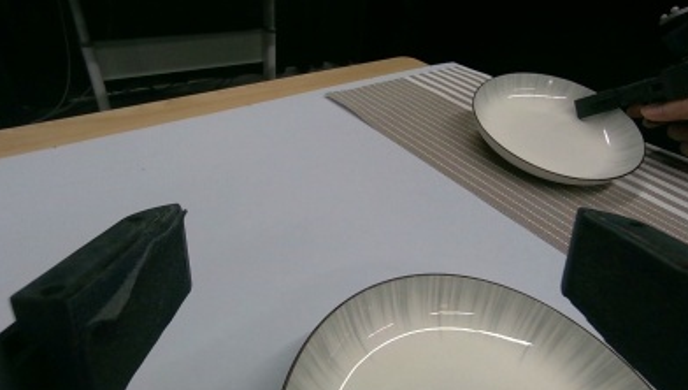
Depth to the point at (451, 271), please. 28.4 cm
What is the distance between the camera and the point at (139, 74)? 153.9 cm
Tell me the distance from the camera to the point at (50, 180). 31.2 cm
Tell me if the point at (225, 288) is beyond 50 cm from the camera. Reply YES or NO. NO
